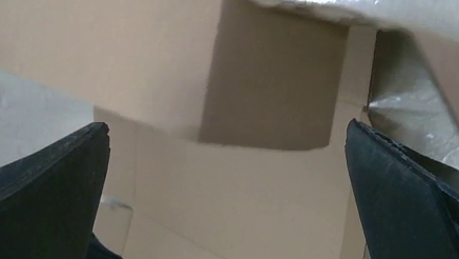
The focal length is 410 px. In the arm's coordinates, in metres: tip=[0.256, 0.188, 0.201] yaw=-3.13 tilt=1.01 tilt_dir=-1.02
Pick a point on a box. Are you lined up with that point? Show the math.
Box: at (228, 92)
Spot straight below the gripper: (249, 122)
Offset right in the picture ≈ -0.004 m
Offset up in the picture ≈ 0.012 m
Picture right, in the arm's axes = (cos(yaw), sin(yaw)) = (cos(-3.13), sin(-3.13)) = (-1.000, -0.012)
Picture up, in the arm's axes = (-sin(yaw), cos(yaw)) = (0.012, -1.000)
Move = offset right × picture right + offset up × picture up = -0.004 × (-1.000, -0.012) + 0.012 × (0.012, -1.000) = (0.004, -0.012) m
Goal = tip + move = (0.256, 0.188) + (0.004, -0.012) = (0.260, 0.176) m
Distance to move = √(0.004² + (-0.012)²) = 0.013 m
Lined up (within 0.02 m)? 0.013 < 0.02, so yes
